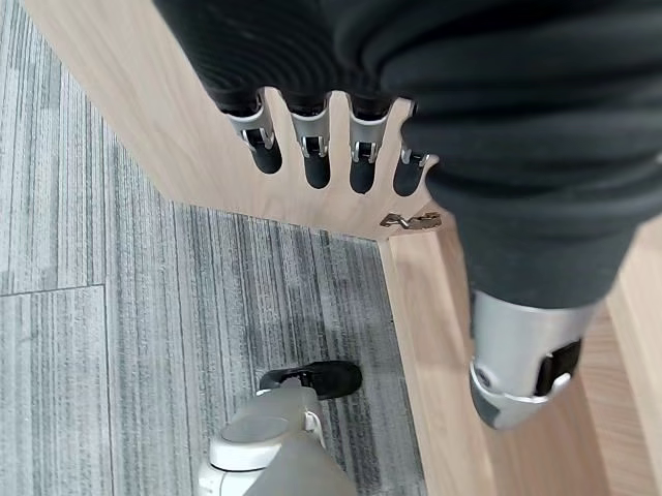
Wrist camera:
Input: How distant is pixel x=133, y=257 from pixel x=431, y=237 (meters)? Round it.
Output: 0.55 m.
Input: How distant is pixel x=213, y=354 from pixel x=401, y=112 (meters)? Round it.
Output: 0.49 m.
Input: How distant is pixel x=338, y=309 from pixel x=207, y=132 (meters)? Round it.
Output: 0.38 m.
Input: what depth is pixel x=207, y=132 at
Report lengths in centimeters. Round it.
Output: 36 cm.
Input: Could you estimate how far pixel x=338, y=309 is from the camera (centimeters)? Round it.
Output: 63 cm.
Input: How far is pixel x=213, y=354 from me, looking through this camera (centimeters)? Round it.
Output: 57 cm.
